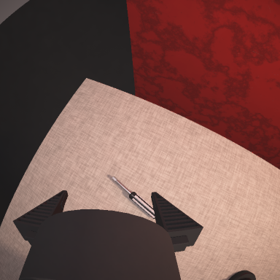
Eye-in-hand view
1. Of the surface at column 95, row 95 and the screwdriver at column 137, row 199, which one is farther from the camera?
the surface at column 95, row 95
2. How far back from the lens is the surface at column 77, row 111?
408 mm
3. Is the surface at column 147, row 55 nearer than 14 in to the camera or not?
no
